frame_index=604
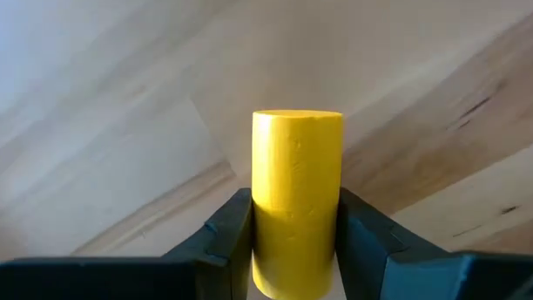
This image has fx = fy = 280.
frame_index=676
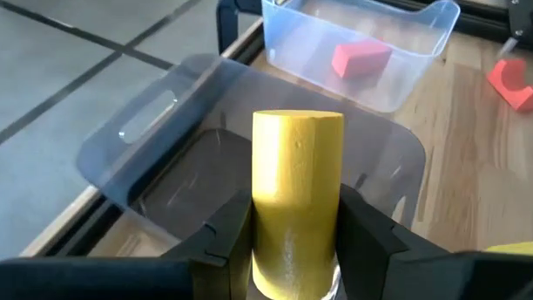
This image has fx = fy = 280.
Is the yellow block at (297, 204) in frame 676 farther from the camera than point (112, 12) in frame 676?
Nope
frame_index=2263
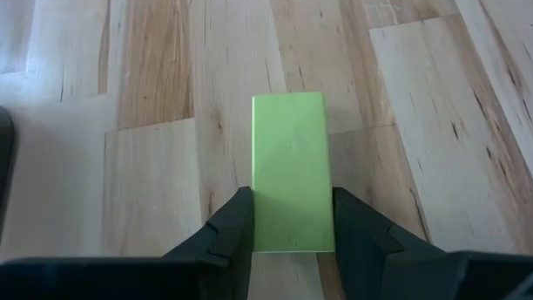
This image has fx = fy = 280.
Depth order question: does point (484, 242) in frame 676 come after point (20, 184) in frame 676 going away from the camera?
Nope
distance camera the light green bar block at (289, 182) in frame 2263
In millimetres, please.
97 millimetres
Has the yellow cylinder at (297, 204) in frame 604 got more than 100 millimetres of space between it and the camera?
Nope
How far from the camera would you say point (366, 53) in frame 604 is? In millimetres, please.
109 millimetres
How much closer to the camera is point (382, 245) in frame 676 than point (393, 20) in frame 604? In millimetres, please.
41 millimetres
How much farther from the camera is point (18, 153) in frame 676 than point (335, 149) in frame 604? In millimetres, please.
1222 millimetres
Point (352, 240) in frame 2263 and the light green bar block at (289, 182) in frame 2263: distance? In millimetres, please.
28 millimetres
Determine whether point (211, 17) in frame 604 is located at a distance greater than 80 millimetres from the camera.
Yep
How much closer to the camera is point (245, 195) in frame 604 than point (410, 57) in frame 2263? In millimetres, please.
28 millimetres
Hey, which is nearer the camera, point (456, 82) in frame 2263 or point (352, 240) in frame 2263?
Point (352, 240) in frame 2263
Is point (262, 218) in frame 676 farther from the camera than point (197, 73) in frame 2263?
Nope
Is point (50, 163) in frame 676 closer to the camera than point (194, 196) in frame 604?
Nope
